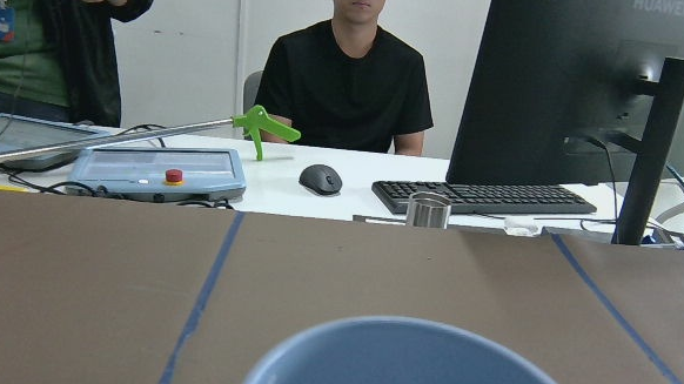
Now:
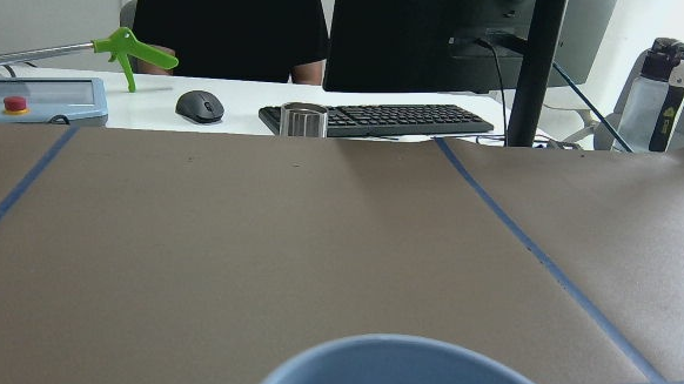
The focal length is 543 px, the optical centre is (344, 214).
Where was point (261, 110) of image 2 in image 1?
[374, 184]
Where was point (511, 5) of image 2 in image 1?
[625, 108]
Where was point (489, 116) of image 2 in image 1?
[593, 199]
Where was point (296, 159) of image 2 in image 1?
[428, 251]
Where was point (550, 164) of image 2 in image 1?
[663, 267]
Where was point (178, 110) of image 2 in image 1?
[301, 182]
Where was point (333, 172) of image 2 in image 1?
[462, 266]
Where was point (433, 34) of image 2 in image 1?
[549, 135]
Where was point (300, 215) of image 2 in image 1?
[440, 311]
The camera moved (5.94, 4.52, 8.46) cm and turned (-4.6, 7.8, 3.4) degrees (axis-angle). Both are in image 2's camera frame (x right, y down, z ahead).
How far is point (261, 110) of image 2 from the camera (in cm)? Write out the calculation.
Same point in image 1: (374, 184)
Lens distortion: small
Without the rotation = (374, 184) rotated by (4.6, -7.8, -3.4) degrees = (297, 140)
Disparity in x = 297 - 261 = 36 px
Pixels from centre = 297 - 344 = -47 px
Depth = (focal length * move right - pixels from centre * move ahead) / disparity = (543 * 5.94 - (-47) * 8.46) / 36 = (3225.42 - (-397.62)) / 36 = 3623.04 / 36 = 100.6 cm
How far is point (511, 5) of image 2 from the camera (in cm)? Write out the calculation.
Same point in image 1: (625, 108)
Lens distortion: small
Without the rotation = (625, 108) rotated by (4.6, -7.8, -3.4) degrees = (534, 56)
Disparity in y = 56 - 5 = 51 px
Pixels from centre = 56 - 214 = -158 px
Depth = (focal length * move down - pixels from centre * move ahead) / disparity = (543 * 4.52 - (-158) * 8.46) / 51 = (2454.36 - (-1336.68)) / 51 = 3791.04 / 51 = 74.3 cm
